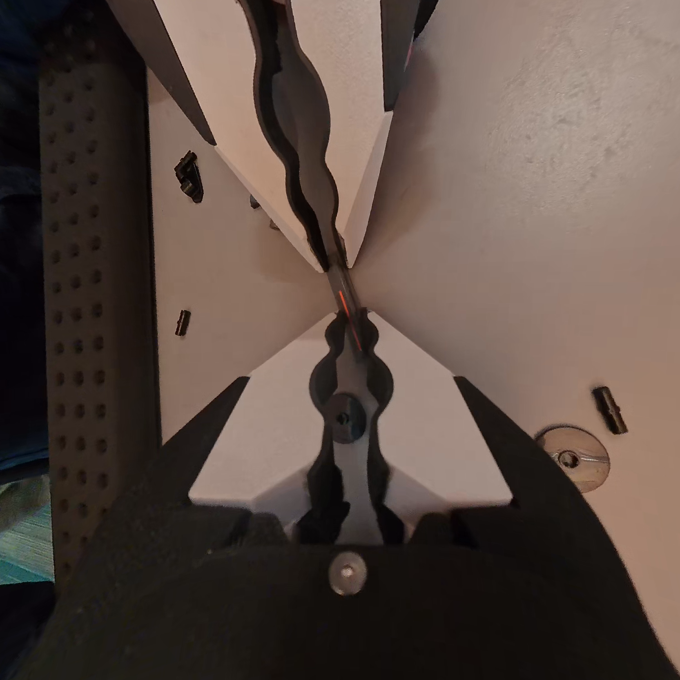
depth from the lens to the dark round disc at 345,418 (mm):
156
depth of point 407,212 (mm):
149
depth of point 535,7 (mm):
128
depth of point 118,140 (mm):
220
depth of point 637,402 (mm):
110
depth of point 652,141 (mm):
110
